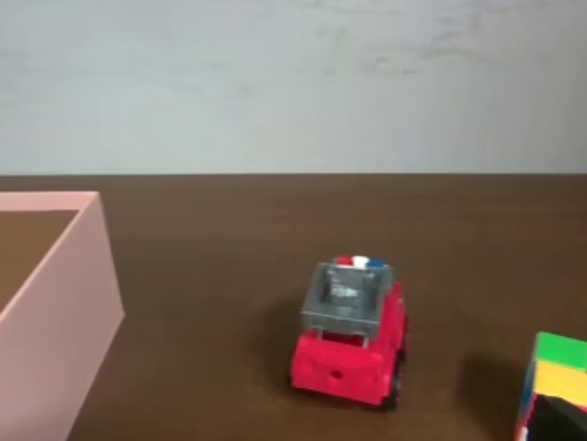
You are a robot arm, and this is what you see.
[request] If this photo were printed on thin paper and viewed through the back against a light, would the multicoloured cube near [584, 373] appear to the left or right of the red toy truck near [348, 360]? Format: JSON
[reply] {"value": "left"}
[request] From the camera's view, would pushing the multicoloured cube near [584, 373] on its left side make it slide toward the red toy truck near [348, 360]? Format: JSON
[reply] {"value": "no"}
